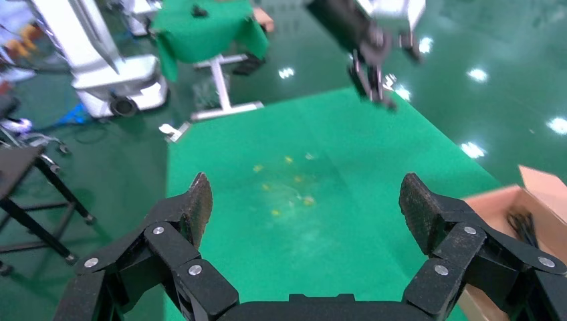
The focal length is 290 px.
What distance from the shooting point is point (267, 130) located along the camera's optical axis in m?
0.68

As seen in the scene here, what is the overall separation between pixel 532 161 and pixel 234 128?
4.754ft

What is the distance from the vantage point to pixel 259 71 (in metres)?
2.29

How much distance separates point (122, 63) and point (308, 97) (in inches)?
68.17

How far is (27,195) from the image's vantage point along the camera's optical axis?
1493mm

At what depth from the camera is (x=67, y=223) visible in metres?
1.26

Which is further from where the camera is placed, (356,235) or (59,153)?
(59,153)

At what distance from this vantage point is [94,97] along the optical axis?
1.86m

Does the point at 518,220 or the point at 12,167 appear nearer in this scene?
the point at 518,220

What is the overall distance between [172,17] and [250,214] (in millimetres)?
1498

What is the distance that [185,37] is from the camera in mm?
1449

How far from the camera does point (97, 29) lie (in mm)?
1687

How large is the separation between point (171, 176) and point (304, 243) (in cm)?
30.2

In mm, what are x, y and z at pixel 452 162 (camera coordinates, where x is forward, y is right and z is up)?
(581, 335, 2)

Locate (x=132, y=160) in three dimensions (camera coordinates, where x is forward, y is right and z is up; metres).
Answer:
(1.650, -0.872, 0.017)

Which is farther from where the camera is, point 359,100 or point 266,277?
point 359,100

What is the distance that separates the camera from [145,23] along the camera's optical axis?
11.142ft

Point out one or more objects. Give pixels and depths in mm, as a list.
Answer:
- box (534, 200): 436 mm
